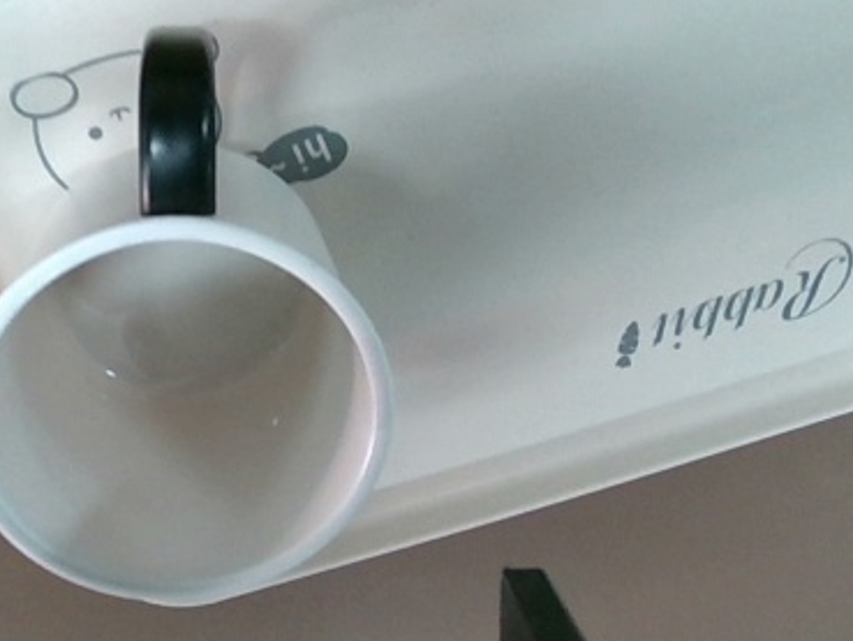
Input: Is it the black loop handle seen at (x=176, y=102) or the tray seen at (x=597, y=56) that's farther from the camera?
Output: The tray is more distant.
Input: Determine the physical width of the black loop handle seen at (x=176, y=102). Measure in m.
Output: Looks like 0.016 m.
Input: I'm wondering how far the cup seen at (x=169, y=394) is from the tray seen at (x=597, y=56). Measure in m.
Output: approx 0.166 m
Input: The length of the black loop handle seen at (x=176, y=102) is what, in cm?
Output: Around 4.2 cm, longest side.
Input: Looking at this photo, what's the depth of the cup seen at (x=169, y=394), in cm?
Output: It's about 28.2 cm away.
